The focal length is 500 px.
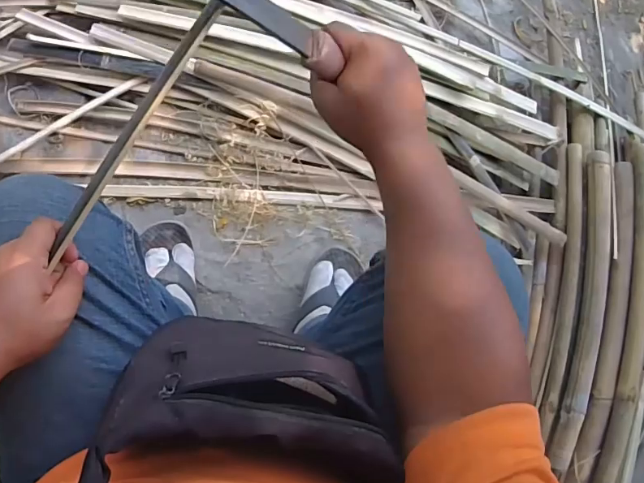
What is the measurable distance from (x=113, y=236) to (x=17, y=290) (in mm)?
129

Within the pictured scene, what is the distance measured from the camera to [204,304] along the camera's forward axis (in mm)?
771

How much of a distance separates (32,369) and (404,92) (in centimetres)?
37.7

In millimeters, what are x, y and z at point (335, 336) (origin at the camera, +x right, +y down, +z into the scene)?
(15, 86, 461)

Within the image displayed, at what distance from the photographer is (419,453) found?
13.12 inches

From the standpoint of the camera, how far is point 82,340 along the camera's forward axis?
0.372 meters

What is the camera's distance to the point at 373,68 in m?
0.371

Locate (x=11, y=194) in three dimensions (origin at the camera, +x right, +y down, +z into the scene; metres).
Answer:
(-0.260, -0.039, 0.364)

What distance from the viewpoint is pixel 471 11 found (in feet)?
3.307

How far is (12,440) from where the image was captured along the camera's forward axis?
0.351 metres

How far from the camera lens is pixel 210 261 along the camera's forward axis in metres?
0.781

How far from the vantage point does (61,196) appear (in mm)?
384

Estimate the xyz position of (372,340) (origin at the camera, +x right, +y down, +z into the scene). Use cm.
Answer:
(4.9, 8.9, 45.3)

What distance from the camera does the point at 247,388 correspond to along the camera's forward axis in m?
0.341
